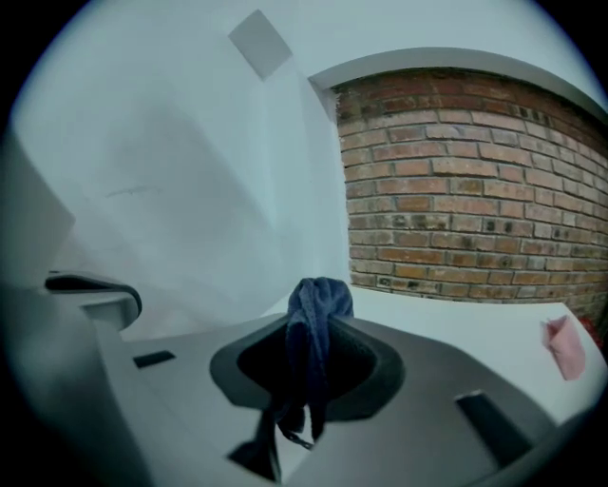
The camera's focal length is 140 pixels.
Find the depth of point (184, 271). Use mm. Around 251mm.
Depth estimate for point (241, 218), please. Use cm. Around 37.1cm.
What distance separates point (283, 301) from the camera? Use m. Around 0.346m.
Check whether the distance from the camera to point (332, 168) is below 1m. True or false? True.
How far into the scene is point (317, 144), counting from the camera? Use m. Around 0.382m.
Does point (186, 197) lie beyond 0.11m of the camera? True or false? True.
